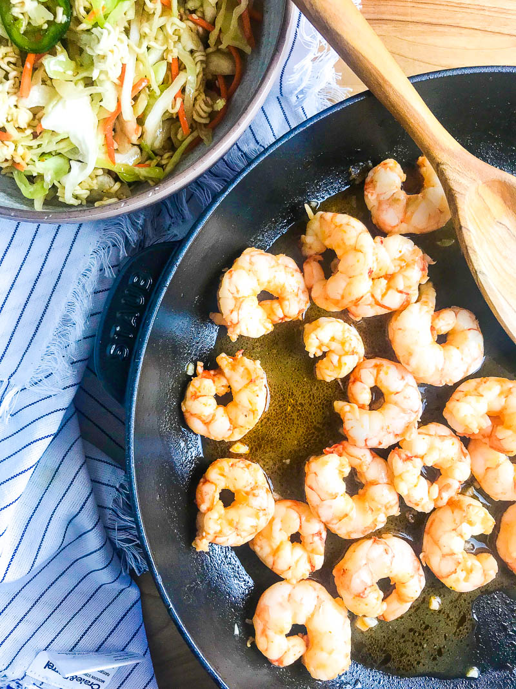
I want to know how far the cooked shrimp at (425, 345) is from the camera. -> 0.432 meters
So how far away from us is the surface at (499, 45) in this picture? -> 0.443 meters
I'm trying to figure out if the surface at (328, 588) or the surface at (35, 51) is closer to the camera. Which? -> the surface at (35, 51)
If you measured straight from the surface at (499, 45) to the cooked shrimp at (425, 345) with a ruler, what would you get? -> 0.148 meters
Where along the depth axis is the surface at (287, 453), counting from the camera? -> 0.453 meters
